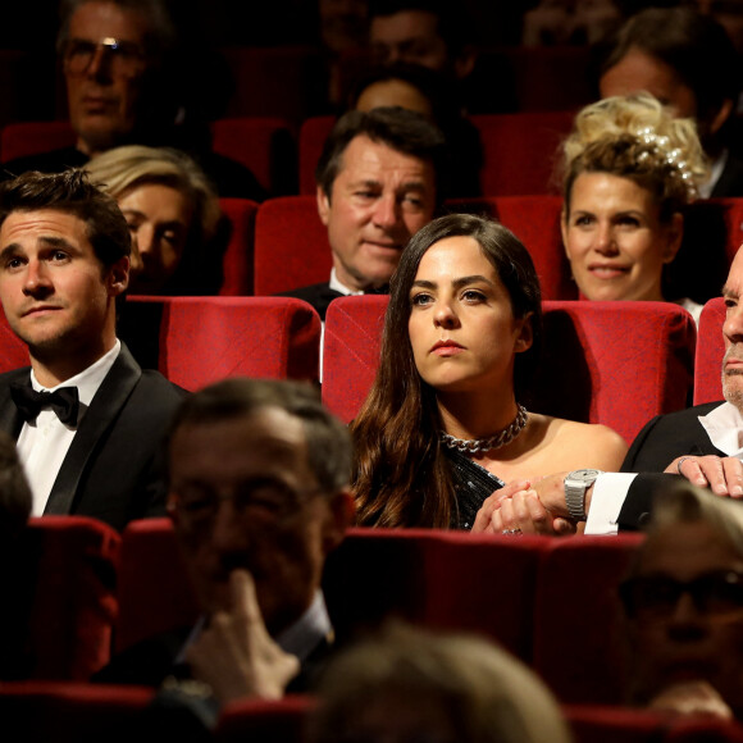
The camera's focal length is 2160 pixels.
> Compute the depth of the silver wristwatch in camera coordinates. Use metres.
2.60m
> The black eyeglasses @ 242,501 length, in metres?
0.15m
> Can you measure the silver chain necklace @ 492,440 to the white shirt cuff @ 607,502, in metres?
0.32m
> what depth is the black eyeglasses @ 242,501 at
Use metres.
2.08m
